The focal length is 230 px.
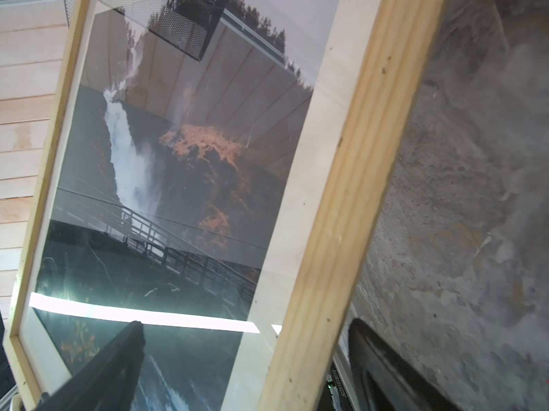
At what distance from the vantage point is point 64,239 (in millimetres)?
188

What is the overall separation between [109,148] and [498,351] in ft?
0.865

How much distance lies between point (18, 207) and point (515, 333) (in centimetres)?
95.1

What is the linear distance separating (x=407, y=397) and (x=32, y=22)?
35.17 inches

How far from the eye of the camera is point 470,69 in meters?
0.128

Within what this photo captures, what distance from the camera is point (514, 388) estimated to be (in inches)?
4.89

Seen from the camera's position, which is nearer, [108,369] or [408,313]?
[108,369]

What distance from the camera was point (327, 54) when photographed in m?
0.092

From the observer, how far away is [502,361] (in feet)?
0.420

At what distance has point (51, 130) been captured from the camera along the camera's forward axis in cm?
21.2

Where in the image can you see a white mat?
(290, 177)

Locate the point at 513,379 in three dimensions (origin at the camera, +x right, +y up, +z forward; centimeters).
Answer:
(10.9, -7.5, 12.4)

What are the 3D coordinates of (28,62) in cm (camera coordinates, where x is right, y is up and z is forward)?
(-62.4, 34.2, 50.2)

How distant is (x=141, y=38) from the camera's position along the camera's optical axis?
15.1 cm

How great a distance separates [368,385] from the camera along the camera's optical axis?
3.41 inches

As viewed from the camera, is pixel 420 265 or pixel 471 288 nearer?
pixel 471 288

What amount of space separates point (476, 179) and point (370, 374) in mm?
107

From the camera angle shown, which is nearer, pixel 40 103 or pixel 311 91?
pixel 311 91
